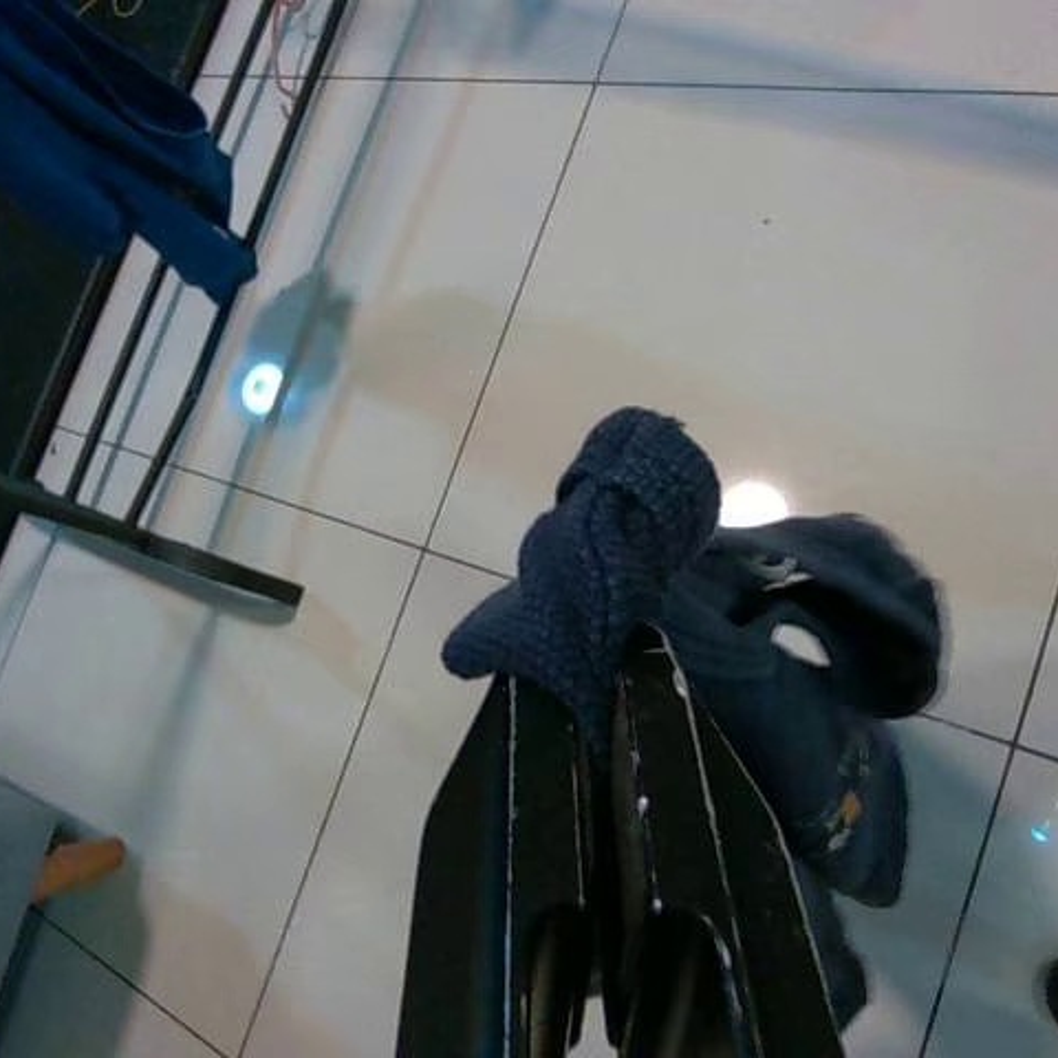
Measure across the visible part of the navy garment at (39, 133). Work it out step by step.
Actual span: about 15.7 cm
Opposite edges: (2, 184), (107, 43)
Span in pixels = sqrt((107 - 2)^2 + (184 - 43)^2) = 176 px
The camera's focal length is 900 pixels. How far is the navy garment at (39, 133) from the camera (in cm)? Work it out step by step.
Depth = focal length * actual span / span in pixels = 900 * 15.7 / 176 = 80.3 cm
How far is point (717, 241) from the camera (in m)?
0.92
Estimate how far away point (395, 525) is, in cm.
98.8
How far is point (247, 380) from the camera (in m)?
1.13
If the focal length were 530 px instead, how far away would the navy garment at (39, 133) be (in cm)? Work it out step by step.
Depth = focal length * actual span / span in pixels = 530 * 15.7 / 176 = 47.3 cm
